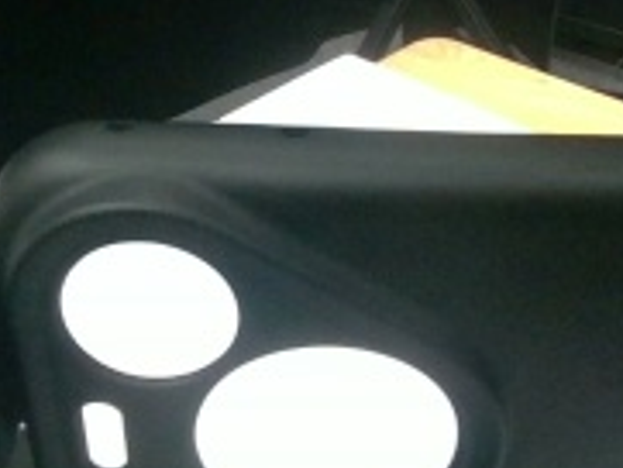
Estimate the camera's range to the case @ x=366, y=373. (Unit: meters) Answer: 0.080 meters.
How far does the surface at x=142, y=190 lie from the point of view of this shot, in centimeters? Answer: 7.0 centimeters.
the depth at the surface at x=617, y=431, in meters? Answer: 0.084 meters.
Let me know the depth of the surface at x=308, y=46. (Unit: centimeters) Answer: 152.1 centimeters.
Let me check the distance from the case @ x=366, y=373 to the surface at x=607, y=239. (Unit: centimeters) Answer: 2.7 centimeters.
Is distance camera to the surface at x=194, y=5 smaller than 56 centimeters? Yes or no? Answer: No.
